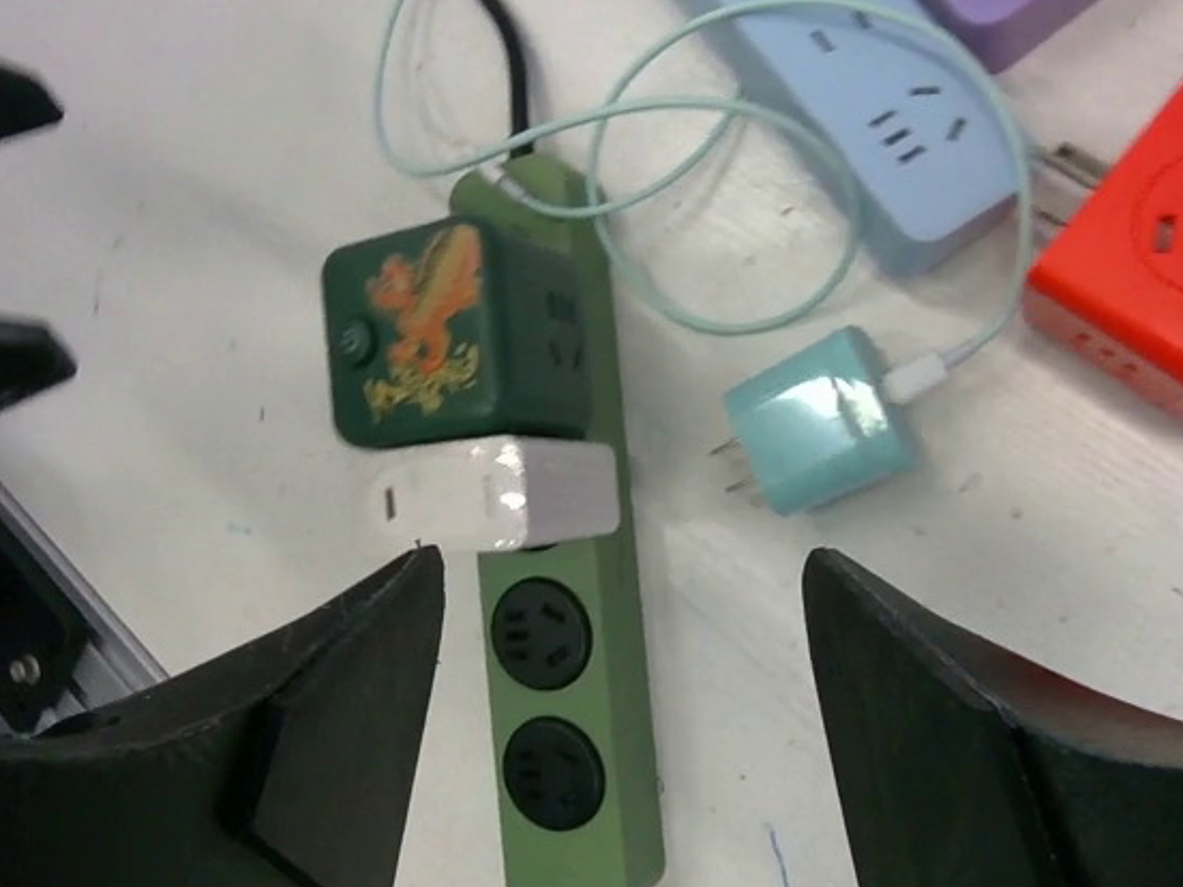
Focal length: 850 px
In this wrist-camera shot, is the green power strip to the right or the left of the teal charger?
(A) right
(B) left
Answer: B
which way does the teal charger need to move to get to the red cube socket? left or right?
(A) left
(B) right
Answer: B
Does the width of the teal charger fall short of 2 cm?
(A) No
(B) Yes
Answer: A
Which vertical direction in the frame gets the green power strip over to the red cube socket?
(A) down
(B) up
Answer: B
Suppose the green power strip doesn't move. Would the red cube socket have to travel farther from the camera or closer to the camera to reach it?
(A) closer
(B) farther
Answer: B
